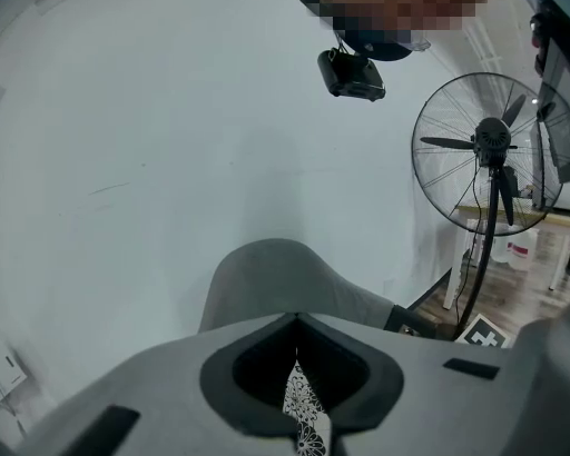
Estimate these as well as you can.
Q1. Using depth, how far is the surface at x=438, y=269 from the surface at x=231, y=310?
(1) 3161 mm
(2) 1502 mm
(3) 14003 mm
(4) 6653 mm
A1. 2

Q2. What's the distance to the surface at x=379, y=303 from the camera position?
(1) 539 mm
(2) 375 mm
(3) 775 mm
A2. 2

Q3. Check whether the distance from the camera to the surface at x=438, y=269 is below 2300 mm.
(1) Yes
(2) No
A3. 1

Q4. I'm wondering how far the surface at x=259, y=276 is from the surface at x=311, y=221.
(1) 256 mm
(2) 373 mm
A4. 1

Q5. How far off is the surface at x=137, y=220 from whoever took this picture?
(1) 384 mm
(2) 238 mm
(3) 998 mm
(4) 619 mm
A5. 1

